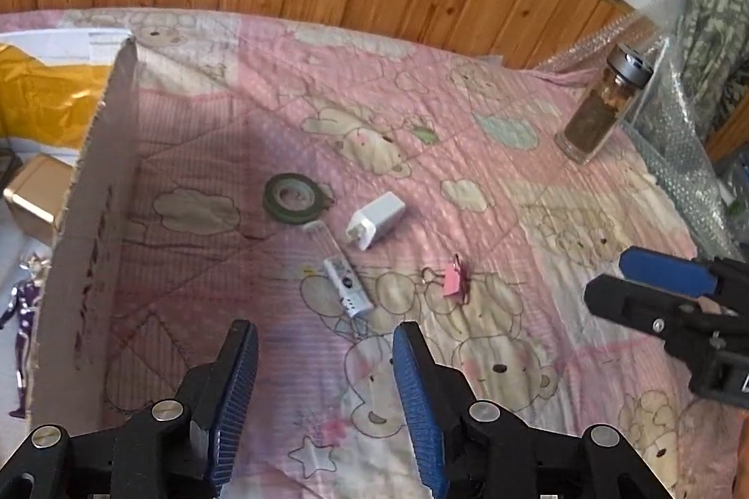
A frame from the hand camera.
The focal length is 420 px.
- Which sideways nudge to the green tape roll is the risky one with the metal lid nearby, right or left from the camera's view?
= right
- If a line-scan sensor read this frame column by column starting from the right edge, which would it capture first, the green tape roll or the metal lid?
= the metal lid
